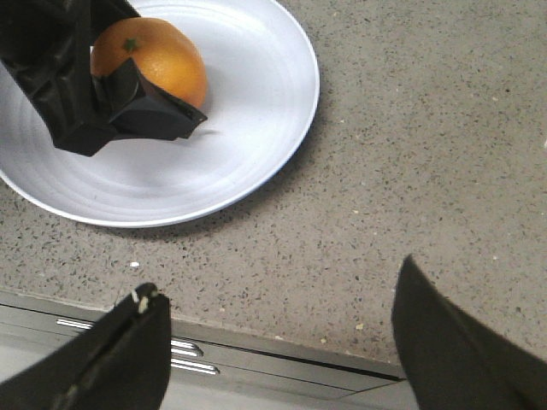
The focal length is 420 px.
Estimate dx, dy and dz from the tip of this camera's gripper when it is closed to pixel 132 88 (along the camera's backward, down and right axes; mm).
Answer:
(-92, -84, -71)

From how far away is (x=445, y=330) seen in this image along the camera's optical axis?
3.35 inches

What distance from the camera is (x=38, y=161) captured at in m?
0.283

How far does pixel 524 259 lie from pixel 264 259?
0.525 feet

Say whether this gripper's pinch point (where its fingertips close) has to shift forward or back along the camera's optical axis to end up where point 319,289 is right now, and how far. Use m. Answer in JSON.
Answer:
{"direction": "forward", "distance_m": 0.134}

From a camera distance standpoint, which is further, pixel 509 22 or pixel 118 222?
pixel 509 22

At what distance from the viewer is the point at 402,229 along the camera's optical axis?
0.885 ft

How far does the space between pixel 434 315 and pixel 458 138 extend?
0.244 metres

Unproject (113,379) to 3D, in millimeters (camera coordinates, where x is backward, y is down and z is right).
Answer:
(-82, 36, -30)

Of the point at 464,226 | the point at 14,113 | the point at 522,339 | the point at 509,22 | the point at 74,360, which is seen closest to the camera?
the point at 74,360

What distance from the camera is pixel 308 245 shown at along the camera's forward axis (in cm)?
26.4

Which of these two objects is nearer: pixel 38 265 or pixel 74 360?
pixel 74 360

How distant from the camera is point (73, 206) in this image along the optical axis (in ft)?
0.840

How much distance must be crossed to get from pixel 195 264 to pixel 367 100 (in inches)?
6.92

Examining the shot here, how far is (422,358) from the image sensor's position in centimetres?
9.6

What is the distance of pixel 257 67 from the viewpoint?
32.4 centimetres

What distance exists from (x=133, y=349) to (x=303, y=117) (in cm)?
21.4

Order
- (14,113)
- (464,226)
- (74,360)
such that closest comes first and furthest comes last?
(74,360) → (464,226) → (14,113)

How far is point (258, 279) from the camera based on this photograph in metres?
0.254

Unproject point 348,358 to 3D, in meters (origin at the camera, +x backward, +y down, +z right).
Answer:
(-0.240, 0.093, 0.044)

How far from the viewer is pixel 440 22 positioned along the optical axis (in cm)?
36.0

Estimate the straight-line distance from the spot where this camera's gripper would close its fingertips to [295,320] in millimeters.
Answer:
133

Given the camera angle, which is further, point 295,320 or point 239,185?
point 239,185

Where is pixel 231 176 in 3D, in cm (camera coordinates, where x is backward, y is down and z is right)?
(-27.8, -1.2, -2.6)

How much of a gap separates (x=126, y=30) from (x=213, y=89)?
3.12 inches

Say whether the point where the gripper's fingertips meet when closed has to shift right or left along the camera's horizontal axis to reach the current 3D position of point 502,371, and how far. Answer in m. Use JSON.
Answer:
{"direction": "right", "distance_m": 0.035}

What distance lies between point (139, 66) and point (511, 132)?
259 mm
